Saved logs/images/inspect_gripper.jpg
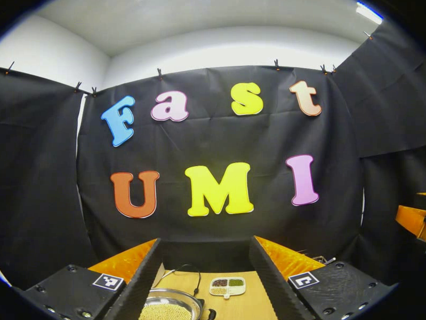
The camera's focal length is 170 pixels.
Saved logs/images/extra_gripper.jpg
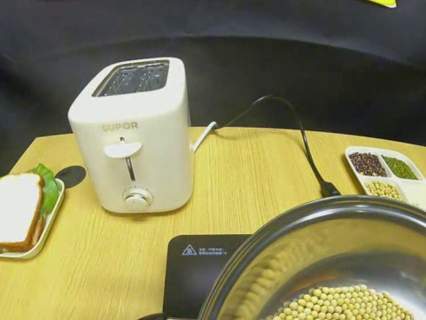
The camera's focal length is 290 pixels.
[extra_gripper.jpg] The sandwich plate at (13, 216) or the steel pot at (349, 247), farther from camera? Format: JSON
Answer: {"estimate": "sandwich plate"}
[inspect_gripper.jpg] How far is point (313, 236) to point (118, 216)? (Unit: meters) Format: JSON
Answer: {"estimate_m": 1.088}
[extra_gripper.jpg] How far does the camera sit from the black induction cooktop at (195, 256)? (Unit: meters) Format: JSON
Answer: {"estimate_m": 0.231}
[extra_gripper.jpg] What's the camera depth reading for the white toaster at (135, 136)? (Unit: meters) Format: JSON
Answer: {"estimate_m": 0.252}
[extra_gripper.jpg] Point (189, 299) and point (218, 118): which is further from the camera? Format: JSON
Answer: {"estimate": "point (218, 118)"}
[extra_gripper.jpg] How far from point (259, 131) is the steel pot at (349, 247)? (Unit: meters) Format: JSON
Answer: {"estimate_m": 0.342}
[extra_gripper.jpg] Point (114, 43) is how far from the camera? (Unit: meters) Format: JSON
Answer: {"estimate_m": 0.456}
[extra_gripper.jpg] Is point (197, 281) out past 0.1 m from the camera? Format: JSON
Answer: {"estimate": true}
